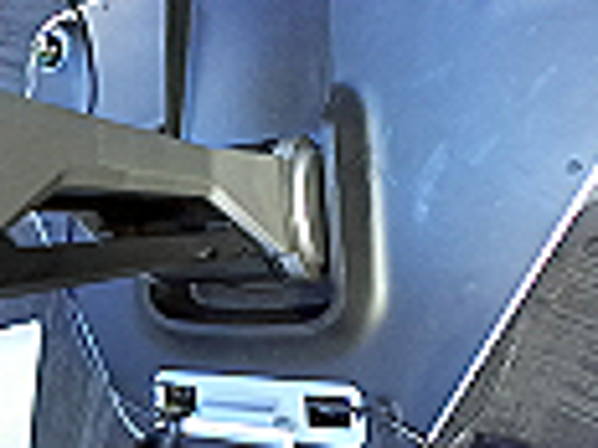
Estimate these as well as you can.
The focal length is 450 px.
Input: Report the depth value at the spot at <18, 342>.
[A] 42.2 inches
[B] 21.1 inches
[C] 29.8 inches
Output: [C]
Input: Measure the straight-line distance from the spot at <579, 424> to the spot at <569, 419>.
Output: 0.5 inches
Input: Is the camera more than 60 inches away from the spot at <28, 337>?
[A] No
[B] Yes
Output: [A]
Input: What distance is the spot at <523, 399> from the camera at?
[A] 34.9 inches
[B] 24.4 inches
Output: [B]
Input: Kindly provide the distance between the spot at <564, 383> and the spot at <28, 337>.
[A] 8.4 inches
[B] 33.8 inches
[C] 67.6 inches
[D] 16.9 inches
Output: [B]
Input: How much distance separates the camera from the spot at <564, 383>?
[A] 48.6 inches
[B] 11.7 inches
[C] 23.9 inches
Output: [C]
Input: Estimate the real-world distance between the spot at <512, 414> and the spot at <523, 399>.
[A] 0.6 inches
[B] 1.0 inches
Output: [B]
